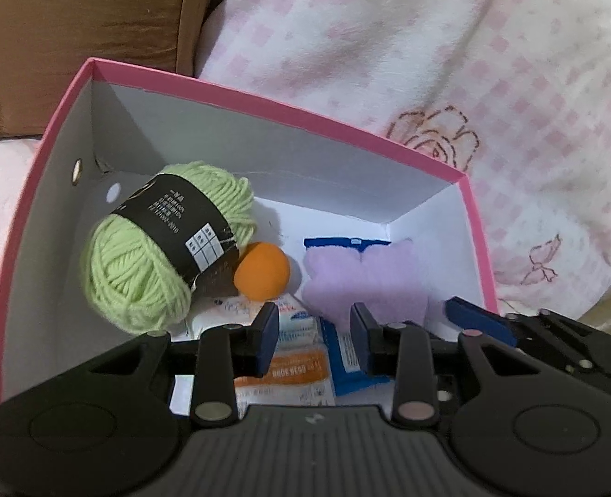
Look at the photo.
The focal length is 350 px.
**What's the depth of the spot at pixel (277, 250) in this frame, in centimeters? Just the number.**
23.1

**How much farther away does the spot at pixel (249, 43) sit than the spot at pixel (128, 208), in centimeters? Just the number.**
4.2

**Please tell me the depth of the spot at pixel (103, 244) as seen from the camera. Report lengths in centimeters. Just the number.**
15.3

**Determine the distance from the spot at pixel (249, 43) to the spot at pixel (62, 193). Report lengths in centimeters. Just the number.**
15.9

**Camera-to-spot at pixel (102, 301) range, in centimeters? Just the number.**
15.0

